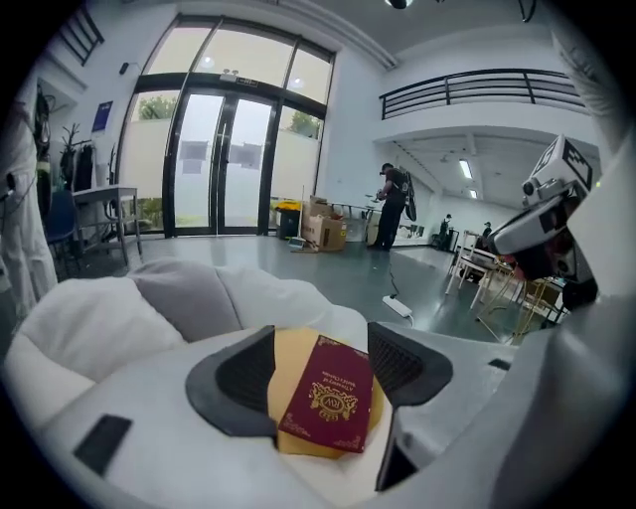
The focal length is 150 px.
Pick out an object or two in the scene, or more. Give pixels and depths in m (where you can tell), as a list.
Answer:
- person [393, 204]: 2.488 m
- book [331, 393]

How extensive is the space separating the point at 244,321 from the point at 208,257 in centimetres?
146.9

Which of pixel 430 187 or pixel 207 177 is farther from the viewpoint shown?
pixel 430 187

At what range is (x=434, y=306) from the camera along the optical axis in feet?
3.512

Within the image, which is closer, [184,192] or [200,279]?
[200,279]

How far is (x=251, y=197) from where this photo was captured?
243.0 cm

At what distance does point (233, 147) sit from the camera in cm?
197.0

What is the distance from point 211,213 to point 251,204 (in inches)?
27.99

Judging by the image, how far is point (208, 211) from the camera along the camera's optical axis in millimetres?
2106

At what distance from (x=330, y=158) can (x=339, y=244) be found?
5.581 ft

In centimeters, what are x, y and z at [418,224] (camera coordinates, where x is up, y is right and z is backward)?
(121.6, 428.3, -572.5)

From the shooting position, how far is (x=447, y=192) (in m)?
5.488

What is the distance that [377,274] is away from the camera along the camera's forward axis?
1.645 m

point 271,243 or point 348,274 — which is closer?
point 348,274

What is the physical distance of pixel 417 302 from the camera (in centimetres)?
113.1

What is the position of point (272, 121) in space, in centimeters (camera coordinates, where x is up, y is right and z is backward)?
(231.6, -81.9, -210.4)

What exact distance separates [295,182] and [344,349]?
2.949m

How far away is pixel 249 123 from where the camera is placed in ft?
6.386
